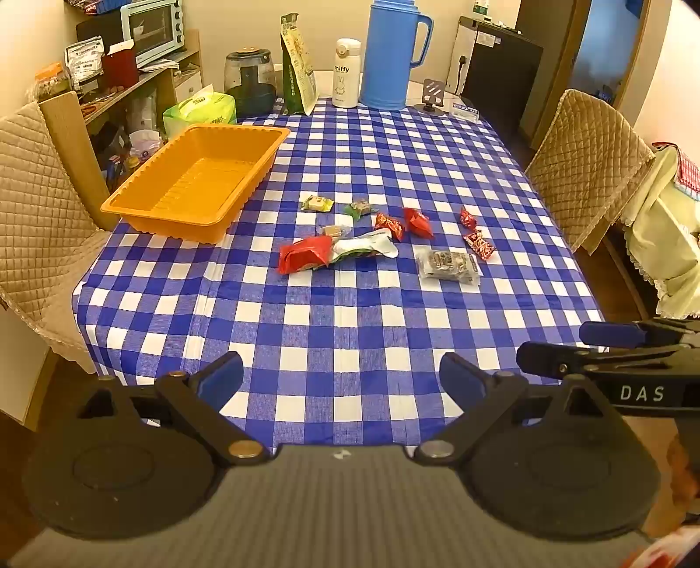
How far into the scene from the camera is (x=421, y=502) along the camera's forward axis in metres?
0.04

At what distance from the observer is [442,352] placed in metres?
0.35

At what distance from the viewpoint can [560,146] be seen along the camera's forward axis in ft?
2.93

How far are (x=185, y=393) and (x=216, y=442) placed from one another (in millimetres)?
25

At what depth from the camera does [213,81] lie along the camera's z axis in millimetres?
1343

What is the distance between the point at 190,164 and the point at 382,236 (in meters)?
0.39

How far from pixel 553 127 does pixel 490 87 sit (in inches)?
11.95

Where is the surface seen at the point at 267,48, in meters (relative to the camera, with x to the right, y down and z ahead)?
(-0.349, -1.067, 1.226)

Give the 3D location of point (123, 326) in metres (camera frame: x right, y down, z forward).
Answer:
(-0.263, 0.060, 0.328)

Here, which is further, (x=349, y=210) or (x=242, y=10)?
(x=242, y=10)

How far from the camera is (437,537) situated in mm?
37

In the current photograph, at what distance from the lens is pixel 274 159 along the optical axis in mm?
537

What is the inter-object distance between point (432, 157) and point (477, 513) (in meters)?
0.67

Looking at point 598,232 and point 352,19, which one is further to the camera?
point 352,19

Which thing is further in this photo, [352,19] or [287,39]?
[352,19]

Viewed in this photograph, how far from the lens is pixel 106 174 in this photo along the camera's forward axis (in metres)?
0.86

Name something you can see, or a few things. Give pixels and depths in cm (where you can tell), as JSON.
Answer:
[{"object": "dark glass jar", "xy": [250, 81]}, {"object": "small clear-wrapped sweet", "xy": [333, 230]}, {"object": "small yellow-green candy", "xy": [317, 202], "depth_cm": 47.8}, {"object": "blue thermos jug", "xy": [393, 52], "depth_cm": 66.5}, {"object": "green-wrapped candy", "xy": [359, 209], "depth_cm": 47.2}, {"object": "green stand-up pouch", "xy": [297, 65], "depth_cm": 64.3}]

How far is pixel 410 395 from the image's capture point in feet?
1.00
